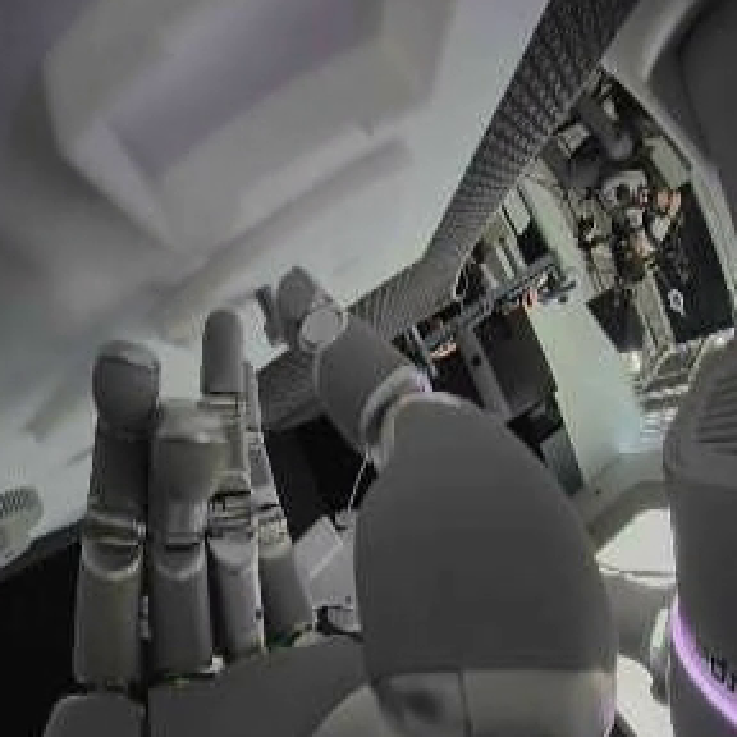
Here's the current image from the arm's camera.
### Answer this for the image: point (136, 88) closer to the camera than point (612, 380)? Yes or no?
Yes

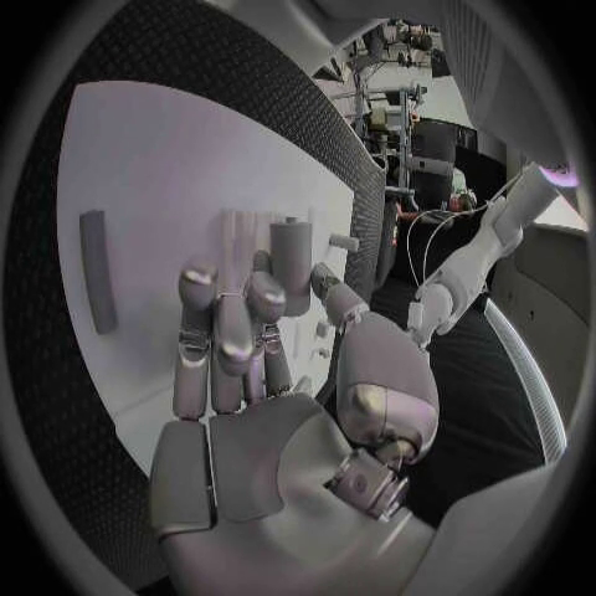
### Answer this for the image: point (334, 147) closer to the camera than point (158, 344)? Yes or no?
No

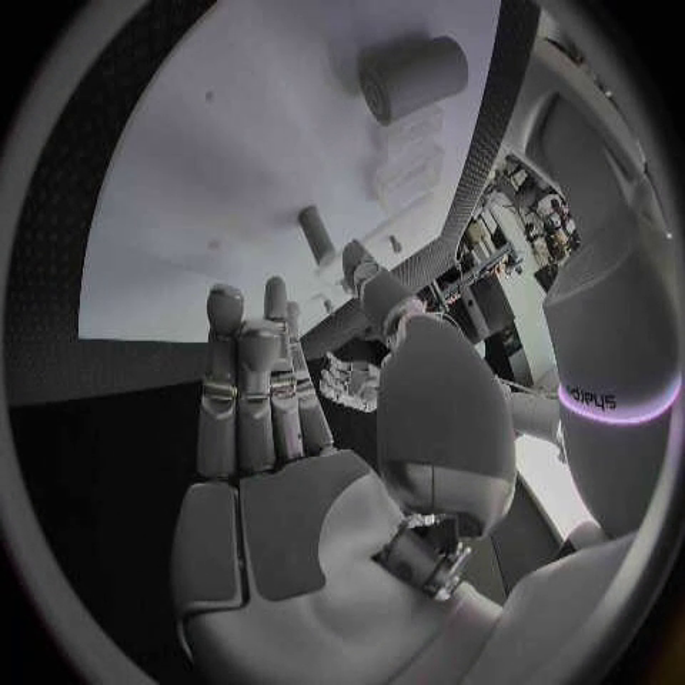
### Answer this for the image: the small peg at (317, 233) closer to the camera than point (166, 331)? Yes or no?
Yes

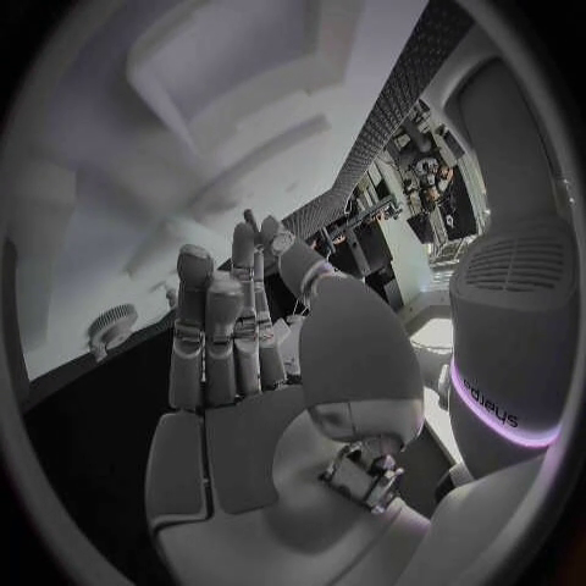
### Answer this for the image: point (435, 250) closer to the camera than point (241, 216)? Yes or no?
No

